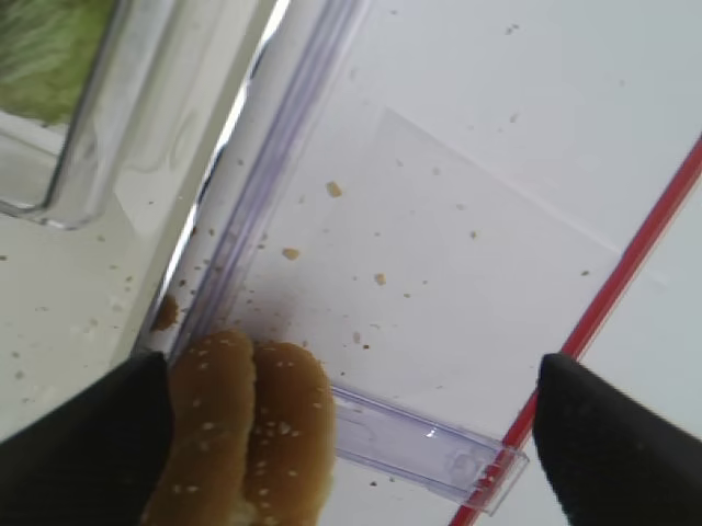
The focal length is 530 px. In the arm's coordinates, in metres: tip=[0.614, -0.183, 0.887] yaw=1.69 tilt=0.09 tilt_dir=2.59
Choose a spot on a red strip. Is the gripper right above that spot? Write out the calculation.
Red strip: at (678, 189)
Spot straight below the gripper: (336, 241)
Error right in the picture ≈ 0.150 m
Error up in the picture ≈ 0.020 m
Picture right, in the arm's axes = (cos(yaw), sin(yaw)) = (cos(1.69), sin(1.69)) = (-0.119, 0.993)
Picture up, in the arm's axes = (-sin(yaw), cos(yaw)) = (-0.993, -0.119)
Move = error right · picture right + error up · picture up = 0.150 · (-0.119, 0.993) + 0.020 · (-0.993, -0.119) = (-0.038, 0.147) m
Goal = tip + move = (0.614, -0.183) + (-0.038, 0.147) = (0.576, -0.036) m
Distance to move = √((-0.038)² + 0.147²) = 0.152 m
Lined up (within 0.02 m)? 0.152 ≥ 0.02, so no
